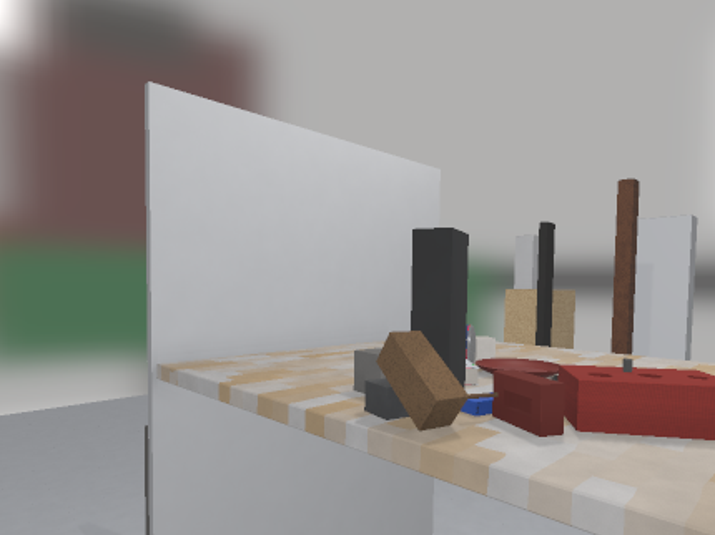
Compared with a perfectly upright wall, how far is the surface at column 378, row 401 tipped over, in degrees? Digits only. 0
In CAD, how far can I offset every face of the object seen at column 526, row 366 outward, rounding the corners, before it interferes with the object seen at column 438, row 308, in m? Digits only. 0.163
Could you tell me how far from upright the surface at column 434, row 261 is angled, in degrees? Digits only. 0
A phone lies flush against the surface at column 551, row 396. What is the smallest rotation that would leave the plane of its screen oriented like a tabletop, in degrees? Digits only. 90
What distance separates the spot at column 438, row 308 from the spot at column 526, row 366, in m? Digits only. 0.402
